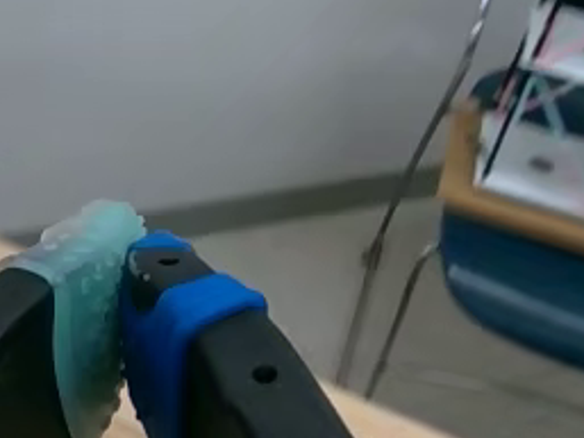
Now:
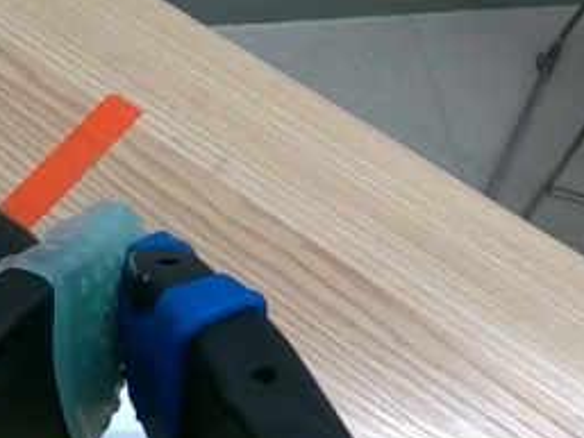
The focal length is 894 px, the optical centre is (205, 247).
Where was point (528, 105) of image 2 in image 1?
[359, 298]
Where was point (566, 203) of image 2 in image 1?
[408, 381]
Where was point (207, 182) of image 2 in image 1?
hidden
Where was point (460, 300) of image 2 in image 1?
out of view
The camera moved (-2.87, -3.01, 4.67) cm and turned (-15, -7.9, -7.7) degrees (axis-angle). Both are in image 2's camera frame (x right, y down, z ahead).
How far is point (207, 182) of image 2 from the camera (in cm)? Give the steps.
Match in image 1: hidden, so can't triangulate
Depth by eye ≈ 42.5 cm
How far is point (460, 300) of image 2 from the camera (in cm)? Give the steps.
Match in image 1: out of view, so can't triangulate
Depth by eye ≈ 40.8 cm
